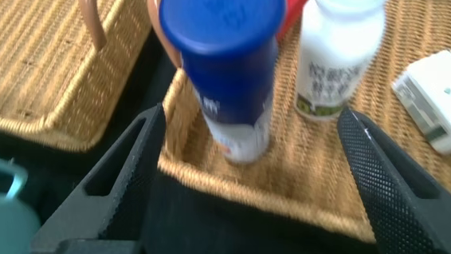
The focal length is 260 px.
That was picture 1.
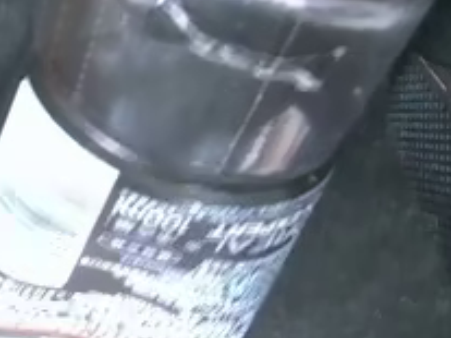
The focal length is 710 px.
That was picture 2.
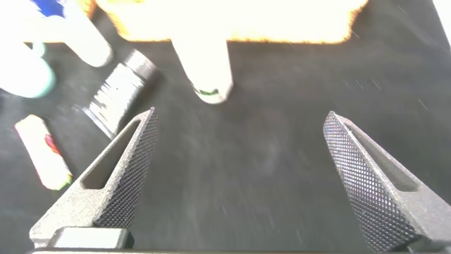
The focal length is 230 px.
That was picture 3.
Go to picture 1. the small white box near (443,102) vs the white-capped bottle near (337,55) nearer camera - the white-capped bottle
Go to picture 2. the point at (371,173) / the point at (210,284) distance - 4.9 cm
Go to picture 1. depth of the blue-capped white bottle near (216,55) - 9.6 cm
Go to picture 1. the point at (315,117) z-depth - 24.6 cm
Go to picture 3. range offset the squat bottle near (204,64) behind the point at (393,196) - 18.9 cm
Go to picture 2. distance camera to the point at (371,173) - 14.5 cm
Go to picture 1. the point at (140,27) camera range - 30.6 cm
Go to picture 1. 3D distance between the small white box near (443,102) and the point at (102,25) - 31.3 cm
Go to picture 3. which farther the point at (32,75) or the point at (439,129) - the point at (32,75)
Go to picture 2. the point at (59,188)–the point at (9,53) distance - 3.8 cm
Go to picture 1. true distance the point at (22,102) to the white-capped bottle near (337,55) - 33.0 cm
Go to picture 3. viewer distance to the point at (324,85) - 31.5 cm
